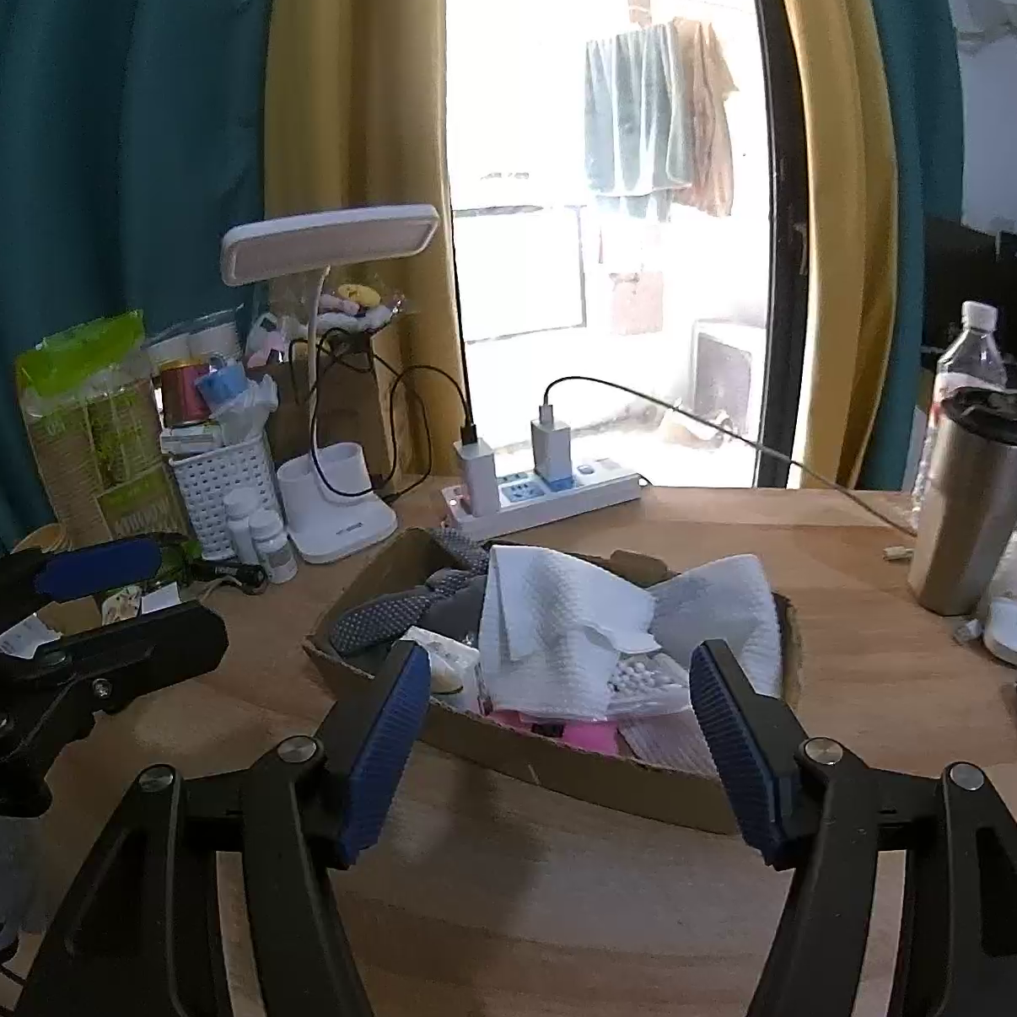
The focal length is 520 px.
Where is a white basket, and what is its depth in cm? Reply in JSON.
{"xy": [208, 475], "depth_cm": 40.4}
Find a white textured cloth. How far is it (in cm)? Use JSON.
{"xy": [559, 620], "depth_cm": 25.9}
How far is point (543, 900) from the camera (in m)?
0.19
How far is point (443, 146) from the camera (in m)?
0.49
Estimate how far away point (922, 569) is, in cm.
33.3
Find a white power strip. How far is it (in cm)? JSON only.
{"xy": [601, 482], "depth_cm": 50.0}
